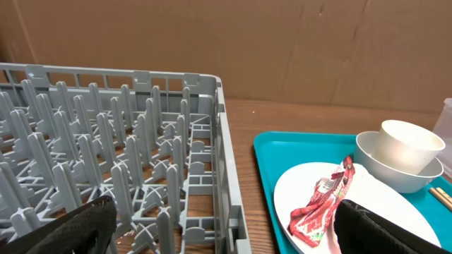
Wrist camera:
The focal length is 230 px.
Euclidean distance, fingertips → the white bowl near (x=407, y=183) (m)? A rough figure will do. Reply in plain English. The straight-line distance between the gripper tips and the white bowl near (x=407, y=183) is 0.35 meters.
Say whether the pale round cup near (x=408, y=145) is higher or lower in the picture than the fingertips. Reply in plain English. In the picture, the pale round cup near (x=408, y=145) appears higher than the fingertips.
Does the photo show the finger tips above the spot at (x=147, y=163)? No.
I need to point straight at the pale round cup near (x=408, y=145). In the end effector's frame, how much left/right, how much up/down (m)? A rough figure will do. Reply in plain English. The sideways and vertical offset from the gripper's axis to the pale round cup near (x=408, y=145) is 0.25 meters to the right and 0.09 meters down.
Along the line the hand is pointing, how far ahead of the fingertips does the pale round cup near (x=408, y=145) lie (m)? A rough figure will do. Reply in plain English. Counting only the direction the gripper points, the pale round cup near (x=408, y=145) is ahead of the jaw tips by 0.20 meters.
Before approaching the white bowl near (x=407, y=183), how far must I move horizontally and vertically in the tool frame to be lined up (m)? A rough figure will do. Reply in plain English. In the gripper's frame, pointing the fingers straight at the white bowl near (x=407, y=183) calls for a shift of 0.26 meters to the right and 0.14 meters down.
